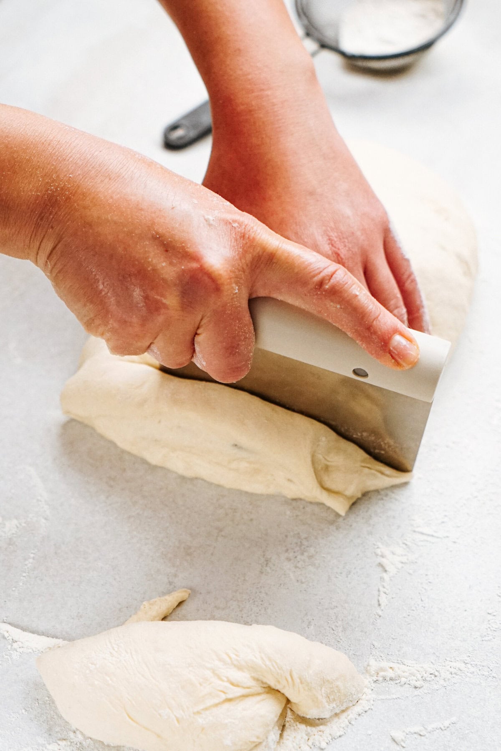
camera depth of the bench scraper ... 505 mm.
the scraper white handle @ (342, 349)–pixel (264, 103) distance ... 148 mm.
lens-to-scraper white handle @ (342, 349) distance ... 458 mm.
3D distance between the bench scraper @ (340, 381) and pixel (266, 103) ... 151 mm.
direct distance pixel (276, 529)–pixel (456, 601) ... 105 mm.
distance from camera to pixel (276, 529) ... 552 mm.
